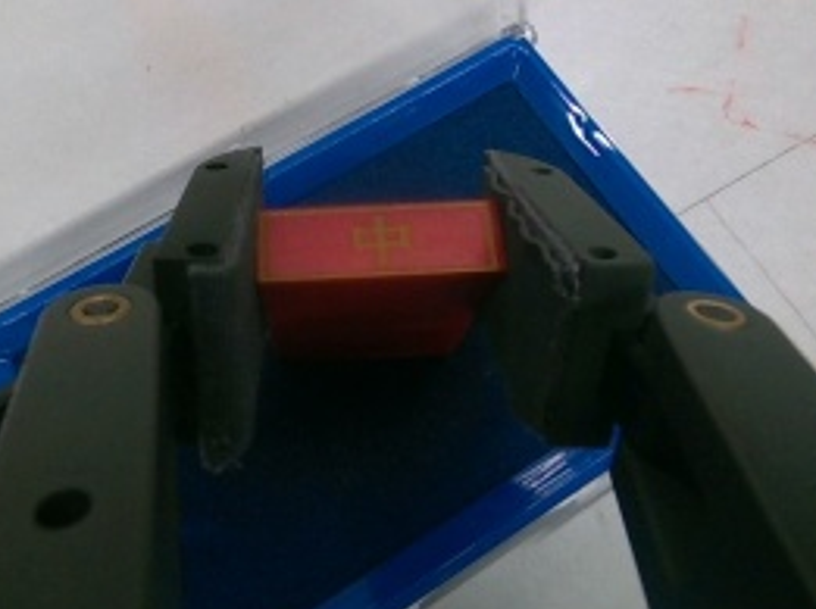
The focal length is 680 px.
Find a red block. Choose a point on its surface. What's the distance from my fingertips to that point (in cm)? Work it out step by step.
Where the fingertips would meet: at (355, 242), depth ≈ 10.8 cm
Red block: at (376, 276), depth ≈ 8.3 cm
Forward = object depth - fingertip depth = 8.3 - 10.8 = -2.5 cm
Right of the fingertips ≈ 0.2 cm
Down from the fingertips ≈ 0.5 cm
Straight-line distance = sqrt(forward^2 + right^2 + down^2) = sqrt((-2.5)^2 + 0.2^2 + 0.5^2) = 2.6 cm
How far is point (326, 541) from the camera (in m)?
0.12
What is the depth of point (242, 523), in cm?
11.9
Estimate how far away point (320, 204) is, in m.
0.14
